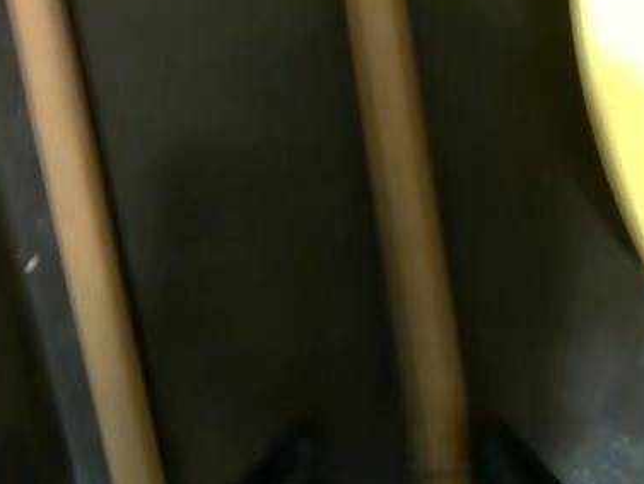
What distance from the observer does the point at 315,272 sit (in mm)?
94

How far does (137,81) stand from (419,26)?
0.154 ft

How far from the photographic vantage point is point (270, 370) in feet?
0.31

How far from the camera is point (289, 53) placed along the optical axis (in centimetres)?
9.3

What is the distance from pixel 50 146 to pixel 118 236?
0.02 metres

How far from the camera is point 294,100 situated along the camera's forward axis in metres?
0.09

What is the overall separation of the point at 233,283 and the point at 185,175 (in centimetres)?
1.9

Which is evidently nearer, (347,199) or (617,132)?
(617,132)

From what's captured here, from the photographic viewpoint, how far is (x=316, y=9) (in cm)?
9.2

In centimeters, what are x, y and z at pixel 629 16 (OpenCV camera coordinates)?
(4.6, -3.4, 7.7)

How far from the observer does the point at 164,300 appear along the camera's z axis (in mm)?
97

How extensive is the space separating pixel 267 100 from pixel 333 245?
0.086ft

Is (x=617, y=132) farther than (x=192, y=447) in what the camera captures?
No

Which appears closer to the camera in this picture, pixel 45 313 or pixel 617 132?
pixel 617 132

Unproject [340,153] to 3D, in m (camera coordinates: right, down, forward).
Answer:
(0.003, -0.015, 0.093)

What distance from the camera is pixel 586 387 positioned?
0.09 metres

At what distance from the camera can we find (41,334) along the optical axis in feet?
0.33

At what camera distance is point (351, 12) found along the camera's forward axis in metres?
0.09

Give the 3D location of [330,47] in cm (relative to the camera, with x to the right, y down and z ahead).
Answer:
(0.2, -3.2, 9.2)

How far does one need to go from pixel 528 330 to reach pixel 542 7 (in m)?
0.05
